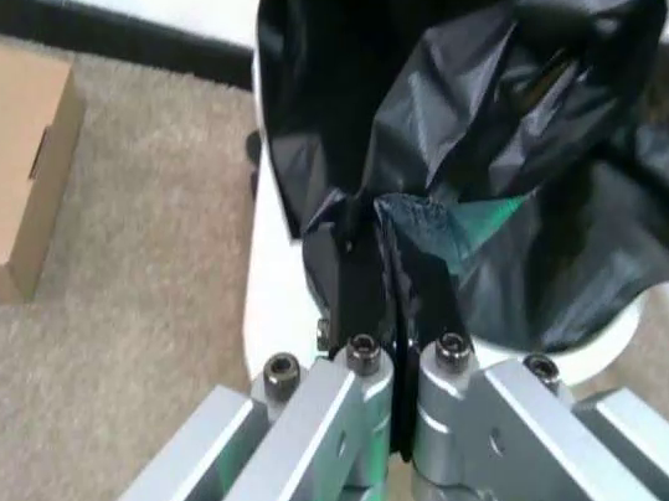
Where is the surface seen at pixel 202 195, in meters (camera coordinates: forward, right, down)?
(0.478, -0.155, -0.049)

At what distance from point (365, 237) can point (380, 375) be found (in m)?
0.047

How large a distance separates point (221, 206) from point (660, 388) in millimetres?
662

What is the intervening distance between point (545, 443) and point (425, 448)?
0.034m

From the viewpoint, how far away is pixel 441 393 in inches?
3.43

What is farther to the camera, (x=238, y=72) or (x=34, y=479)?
(x=238, y=72)

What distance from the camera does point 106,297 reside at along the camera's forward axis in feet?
1.304

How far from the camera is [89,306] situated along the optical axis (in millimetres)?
389

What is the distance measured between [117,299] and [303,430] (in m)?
0.391

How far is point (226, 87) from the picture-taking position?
0.553 metres

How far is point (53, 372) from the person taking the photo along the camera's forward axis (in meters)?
0.355

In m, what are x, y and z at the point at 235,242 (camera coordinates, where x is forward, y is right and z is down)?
(0.468, -0.114, -0.007)

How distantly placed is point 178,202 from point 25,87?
160mm

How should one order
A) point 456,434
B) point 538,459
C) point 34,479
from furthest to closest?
point 34,479 > point 456,434 > point 538,459

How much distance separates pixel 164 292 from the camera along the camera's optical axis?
1.372 ft

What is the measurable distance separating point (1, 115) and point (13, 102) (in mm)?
15

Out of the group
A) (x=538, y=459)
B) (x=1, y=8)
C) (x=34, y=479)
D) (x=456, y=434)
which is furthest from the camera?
(x=1, y=8)

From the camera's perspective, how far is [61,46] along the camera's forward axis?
1.625 ft

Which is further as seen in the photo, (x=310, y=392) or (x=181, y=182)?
(x=181, y=182)

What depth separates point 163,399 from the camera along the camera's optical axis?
374 mm

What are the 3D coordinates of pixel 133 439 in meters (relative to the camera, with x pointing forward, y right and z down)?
(0.353, -0.174, 0.124)

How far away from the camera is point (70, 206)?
42.2 cm

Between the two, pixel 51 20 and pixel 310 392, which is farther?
pixel 51 20
